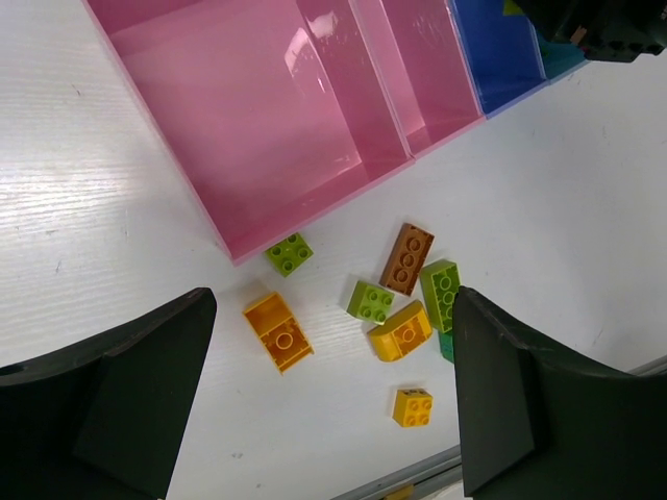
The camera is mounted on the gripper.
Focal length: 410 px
Operator: If the wrist camera were remounted upside down, on which side of the gripper would the brown lego at (411,249) show up in its photos, left or right?
(A) right
(B) left
Robot: B
Operator: From the camera's view, to catch the brown lego at (411,249) before it topples sideways into the orange-yellow lego at (269,317), put the support on its left or right side?
(A) left
(B) right
Robot: A
